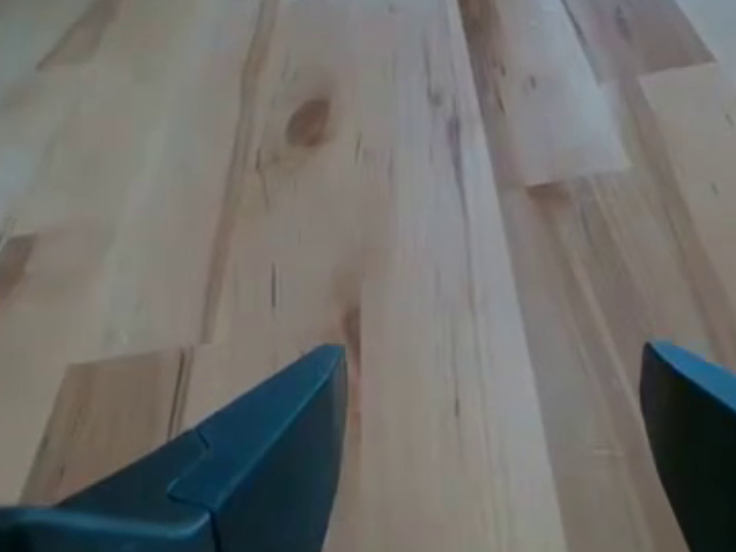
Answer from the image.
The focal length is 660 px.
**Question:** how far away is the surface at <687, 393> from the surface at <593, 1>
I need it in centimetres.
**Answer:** 23.4 centimetres

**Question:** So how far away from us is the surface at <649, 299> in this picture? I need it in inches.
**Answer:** 6.6 inches

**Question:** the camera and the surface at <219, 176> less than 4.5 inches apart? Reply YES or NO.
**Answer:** NO

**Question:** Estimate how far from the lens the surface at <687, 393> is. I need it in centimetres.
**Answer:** 8.5 centimetres

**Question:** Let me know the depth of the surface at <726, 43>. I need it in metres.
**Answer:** 0.231 metres

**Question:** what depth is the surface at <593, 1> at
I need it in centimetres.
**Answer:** 27.0 centimetres

